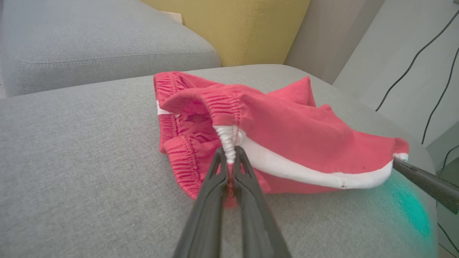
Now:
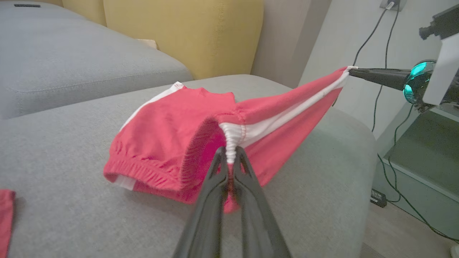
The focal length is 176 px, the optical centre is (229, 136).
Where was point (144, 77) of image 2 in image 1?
[167, 56]
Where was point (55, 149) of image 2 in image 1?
[43, 162]
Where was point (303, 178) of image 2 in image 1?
[380, 231]
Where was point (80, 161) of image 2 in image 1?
[76, 187]
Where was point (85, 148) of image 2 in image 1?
[86, 164]
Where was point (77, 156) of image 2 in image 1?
[73, 178]
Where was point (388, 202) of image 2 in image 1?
hidden
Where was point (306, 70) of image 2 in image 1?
[347, 65]
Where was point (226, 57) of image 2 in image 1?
[262, 42]
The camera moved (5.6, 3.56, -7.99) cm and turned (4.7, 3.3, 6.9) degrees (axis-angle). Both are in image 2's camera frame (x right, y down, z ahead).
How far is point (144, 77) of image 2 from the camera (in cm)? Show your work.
Same point in image 1: (167, 56)
Lens distortion: small
Corrected for the turn = (167, 56) rotated by (-4.7, -3.3, -6.9) degrees = (149, 80)
Shift in x = 149 - 144 = 5 px, too small to triangulate
Depth: about 58.2 cm
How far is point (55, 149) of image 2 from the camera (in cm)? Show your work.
Same point in image 1: (43, 162)
Lens distortion: too large to triangulate
Depth: about 20.7 cm
